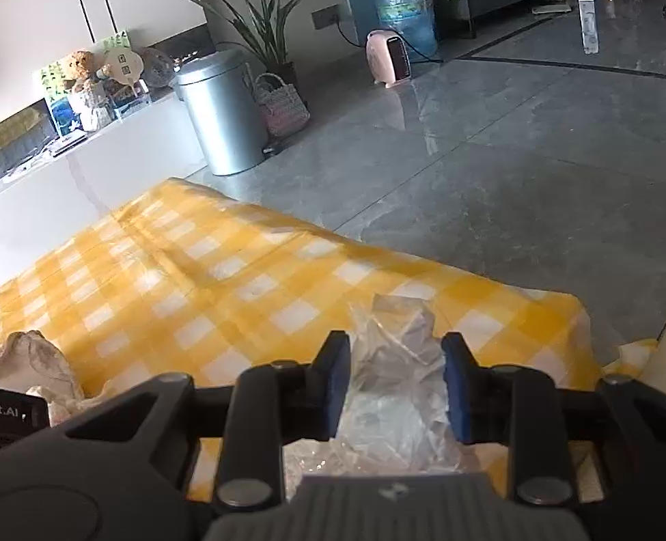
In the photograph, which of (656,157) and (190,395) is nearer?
(190,395)

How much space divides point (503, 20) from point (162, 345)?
292.4cm

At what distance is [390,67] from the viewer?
1.98m

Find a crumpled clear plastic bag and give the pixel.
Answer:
[398, 378]

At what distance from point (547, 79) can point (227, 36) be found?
1297 mm

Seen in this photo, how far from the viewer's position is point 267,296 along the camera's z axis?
1.252 ft

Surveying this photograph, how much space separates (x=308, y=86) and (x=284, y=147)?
0.60m

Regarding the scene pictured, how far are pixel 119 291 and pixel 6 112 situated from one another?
5.094 ft

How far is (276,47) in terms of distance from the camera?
1.87 m

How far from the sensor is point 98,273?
0.49m

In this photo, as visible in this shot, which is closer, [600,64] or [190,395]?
[190,395]

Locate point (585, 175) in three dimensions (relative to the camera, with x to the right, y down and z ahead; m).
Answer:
(0.607, -0.225, 1.120)

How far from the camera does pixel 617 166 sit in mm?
1104

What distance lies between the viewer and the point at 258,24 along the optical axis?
183.3 centimetres

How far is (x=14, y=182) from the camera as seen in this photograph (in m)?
1.43

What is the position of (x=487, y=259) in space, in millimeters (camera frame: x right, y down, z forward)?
(303, -19, 983)

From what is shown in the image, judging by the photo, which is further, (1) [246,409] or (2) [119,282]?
(2) [119,282]

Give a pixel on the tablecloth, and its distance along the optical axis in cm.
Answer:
[186, 282], 43.0 cm

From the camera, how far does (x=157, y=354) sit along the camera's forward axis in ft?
1.19
